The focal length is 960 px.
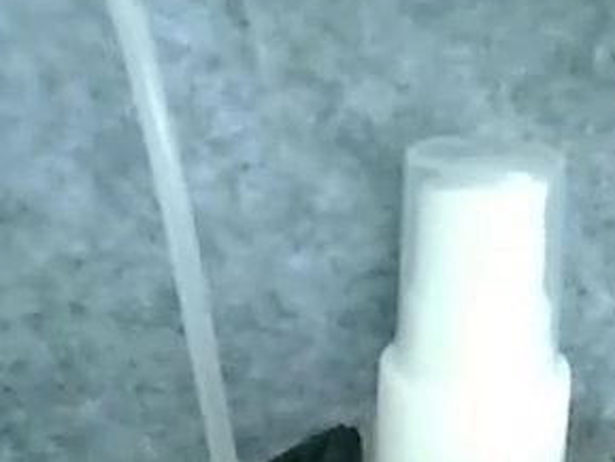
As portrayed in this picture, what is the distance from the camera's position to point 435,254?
0.10m

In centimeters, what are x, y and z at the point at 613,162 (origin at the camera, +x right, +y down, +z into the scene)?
(3.6, -0.8, 11.0)

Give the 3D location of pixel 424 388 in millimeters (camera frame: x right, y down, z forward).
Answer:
(13, 18, 110)

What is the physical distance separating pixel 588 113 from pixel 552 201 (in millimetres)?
11

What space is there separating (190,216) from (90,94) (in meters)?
0.02

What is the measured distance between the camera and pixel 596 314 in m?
0.12

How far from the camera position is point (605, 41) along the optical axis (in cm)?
10.6

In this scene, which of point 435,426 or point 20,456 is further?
point 20,456

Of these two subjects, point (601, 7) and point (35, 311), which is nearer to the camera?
point (601, 7)

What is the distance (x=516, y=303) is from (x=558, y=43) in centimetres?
3.0

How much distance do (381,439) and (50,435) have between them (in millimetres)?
45

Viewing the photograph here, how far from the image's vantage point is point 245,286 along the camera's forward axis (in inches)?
4.73

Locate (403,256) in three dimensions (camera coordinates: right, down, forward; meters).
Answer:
(0.011, 0.003, 0.113)

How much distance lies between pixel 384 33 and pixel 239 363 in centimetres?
4.5

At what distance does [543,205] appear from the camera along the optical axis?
0.10 m

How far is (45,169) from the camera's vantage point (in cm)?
11.9

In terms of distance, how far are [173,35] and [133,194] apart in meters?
0.02

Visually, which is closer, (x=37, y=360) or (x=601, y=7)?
(x=601, y=7)

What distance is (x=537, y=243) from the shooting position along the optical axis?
0.345ft

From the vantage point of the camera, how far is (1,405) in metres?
0.13

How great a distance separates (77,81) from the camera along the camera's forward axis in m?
0.12
